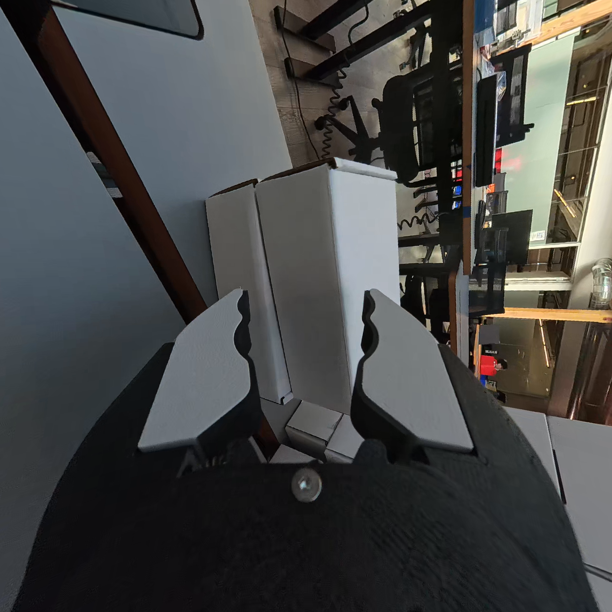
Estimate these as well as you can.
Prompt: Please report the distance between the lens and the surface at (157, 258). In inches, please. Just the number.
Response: 6.5

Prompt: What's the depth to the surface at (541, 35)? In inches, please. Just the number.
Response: 146.4

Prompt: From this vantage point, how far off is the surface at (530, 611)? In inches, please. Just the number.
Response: 1.4

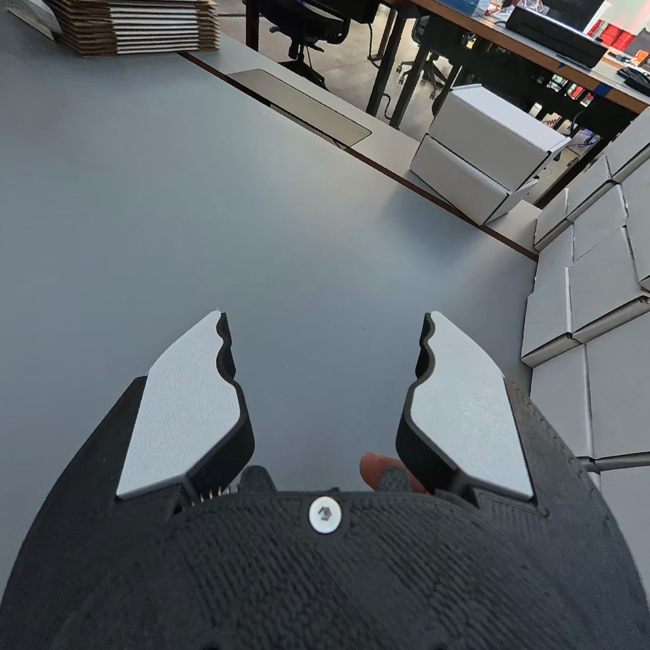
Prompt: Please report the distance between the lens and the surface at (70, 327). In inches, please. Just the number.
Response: 7.5

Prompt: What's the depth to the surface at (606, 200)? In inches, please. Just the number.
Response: 12.3

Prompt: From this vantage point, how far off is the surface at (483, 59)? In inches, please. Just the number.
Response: 47.9

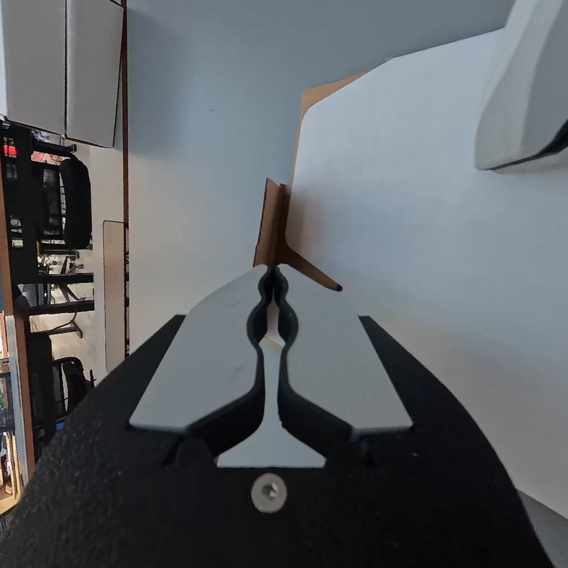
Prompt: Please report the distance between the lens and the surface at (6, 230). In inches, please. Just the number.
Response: 47.0

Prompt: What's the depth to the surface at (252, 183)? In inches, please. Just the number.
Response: 8.0

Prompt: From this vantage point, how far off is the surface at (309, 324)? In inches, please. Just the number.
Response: 3.6

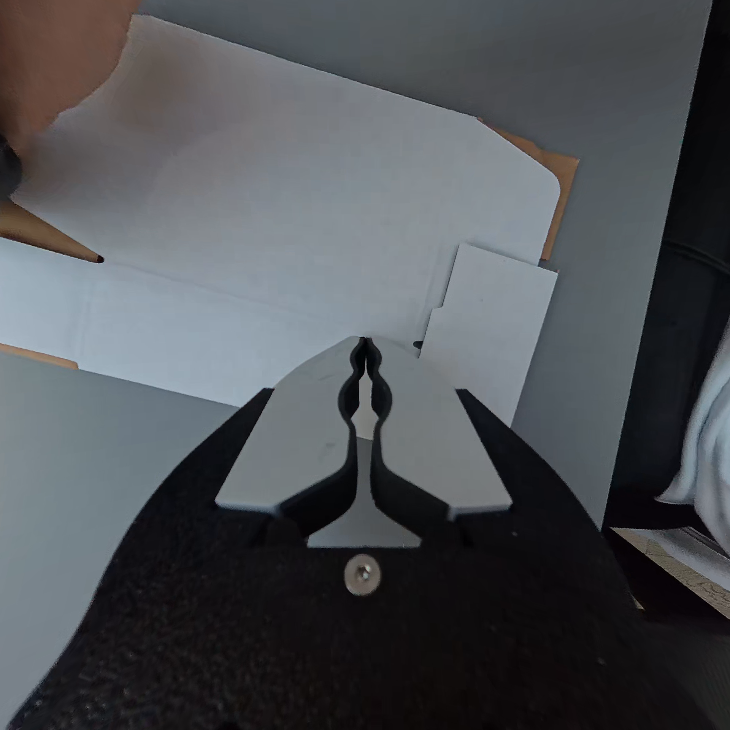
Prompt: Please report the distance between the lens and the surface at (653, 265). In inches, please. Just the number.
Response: 5.9

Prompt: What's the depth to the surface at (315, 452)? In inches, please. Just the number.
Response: 2.9

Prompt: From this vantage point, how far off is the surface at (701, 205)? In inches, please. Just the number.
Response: 7.5

